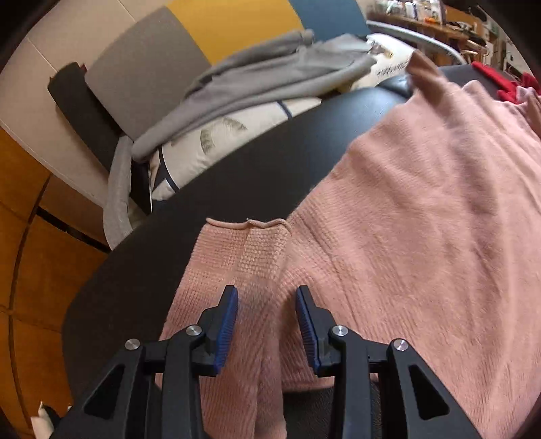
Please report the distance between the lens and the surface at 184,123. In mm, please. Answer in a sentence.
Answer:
The range from the camera to the surface at 184,123 is 467 millimeters.
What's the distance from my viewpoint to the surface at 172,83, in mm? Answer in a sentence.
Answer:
In camera coordinates, the surface at 172,83 has a depth of 495 millimeters.
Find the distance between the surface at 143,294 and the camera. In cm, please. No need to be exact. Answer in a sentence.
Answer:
From where the picture was taken, the surface at 143,294 is about 22 centimeters away.
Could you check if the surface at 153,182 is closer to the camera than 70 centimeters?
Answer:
Yes
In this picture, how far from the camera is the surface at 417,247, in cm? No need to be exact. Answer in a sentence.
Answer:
The z-distance from the camera to the surface at 417,247 is 13 centimeters.
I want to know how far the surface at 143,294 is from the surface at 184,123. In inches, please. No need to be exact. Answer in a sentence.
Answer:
The surface at 143,294 and the surface at 184,123 sit about 18 inches from each other.
